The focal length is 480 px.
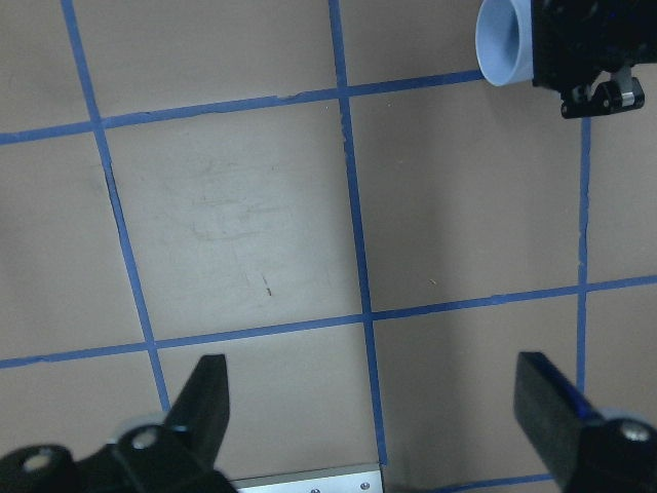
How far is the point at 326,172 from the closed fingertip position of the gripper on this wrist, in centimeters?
34.4

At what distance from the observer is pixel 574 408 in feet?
0.361

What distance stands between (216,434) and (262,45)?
0.400m

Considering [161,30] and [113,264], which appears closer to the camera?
[161,30]

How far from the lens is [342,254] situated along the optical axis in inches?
20.00

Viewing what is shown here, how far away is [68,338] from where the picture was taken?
52.0 centimetres

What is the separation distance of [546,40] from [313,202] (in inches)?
10.89

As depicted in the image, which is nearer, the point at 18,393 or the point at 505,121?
the point at 505,121

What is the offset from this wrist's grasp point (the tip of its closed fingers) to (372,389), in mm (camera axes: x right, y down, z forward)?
(29, 129, 396)

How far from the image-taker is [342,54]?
0.454 metres

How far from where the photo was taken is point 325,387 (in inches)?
21.70

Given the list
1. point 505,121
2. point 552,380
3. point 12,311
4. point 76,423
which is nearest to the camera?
point 552,380

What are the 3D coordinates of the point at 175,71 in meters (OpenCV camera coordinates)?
(-0.152, -0.163, 0.451)

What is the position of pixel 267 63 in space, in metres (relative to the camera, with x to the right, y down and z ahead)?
(-0.066, -0.171, 0.453)

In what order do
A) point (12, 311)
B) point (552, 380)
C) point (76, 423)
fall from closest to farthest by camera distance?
point (552, 380)
point (12, 311)
point (76, 423)

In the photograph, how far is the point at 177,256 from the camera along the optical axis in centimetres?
50.1

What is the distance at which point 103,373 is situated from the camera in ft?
1.751

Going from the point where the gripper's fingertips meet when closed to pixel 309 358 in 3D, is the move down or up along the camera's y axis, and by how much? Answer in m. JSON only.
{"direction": "down", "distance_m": 0.090}

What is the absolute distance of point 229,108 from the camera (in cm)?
46.2

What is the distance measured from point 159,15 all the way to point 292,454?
1.614 ft

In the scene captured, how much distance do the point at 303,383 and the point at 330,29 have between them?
37.5cm

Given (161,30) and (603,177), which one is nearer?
(161,30)

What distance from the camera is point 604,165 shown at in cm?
49.4

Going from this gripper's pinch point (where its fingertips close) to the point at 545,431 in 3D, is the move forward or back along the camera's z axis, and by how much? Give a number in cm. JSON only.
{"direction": "back", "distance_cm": 3.7}

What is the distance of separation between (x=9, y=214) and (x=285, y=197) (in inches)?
10.93

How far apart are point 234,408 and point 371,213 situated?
0.903ft

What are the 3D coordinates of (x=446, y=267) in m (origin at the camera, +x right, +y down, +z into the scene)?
(0.117, 0.025, 0.517)
